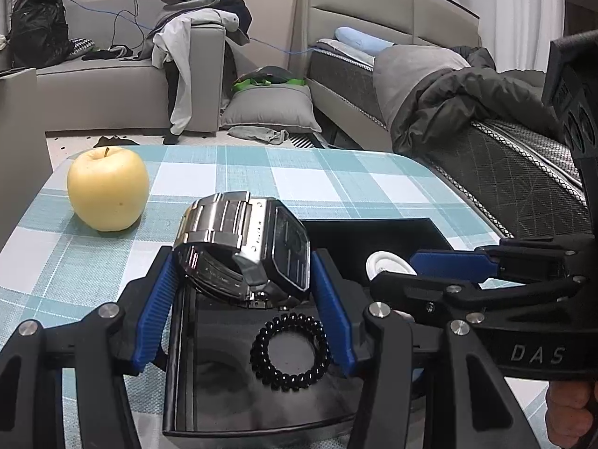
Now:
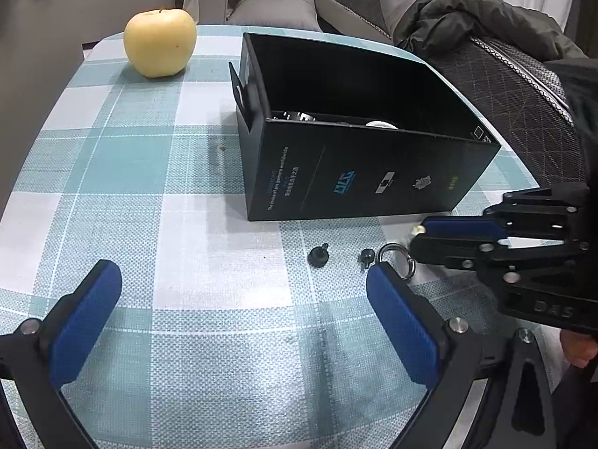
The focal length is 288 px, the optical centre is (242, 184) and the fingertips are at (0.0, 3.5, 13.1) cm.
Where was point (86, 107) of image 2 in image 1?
[30, 262]
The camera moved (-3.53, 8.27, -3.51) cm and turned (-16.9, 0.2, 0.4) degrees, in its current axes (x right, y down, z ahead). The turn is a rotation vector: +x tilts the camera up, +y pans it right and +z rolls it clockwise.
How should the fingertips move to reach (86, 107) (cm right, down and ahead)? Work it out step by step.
Same point in image 1: (30, 262)
Lens distortion: too large to triangulate
Depth ≈ 23.7 cm
Right of the camera ≈ -14.8 cm
Down from the camera ≈ -7.2 cm
Offset = (right, down, depth) - fingertips = (-14.8, -7.2, 23.7) - (0.0, 3.5, 13.1) = (-14.8, -10.7, 10.6) cm
Between the fingers? no
